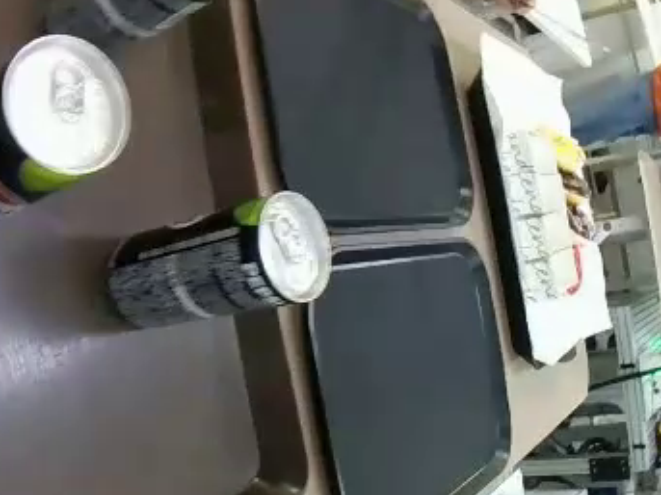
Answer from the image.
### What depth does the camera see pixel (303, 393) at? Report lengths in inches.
19.2 in

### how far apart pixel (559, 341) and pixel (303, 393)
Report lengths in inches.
20.1 in

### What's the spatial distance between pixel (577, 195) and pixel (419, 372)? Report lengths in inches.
18.9 in

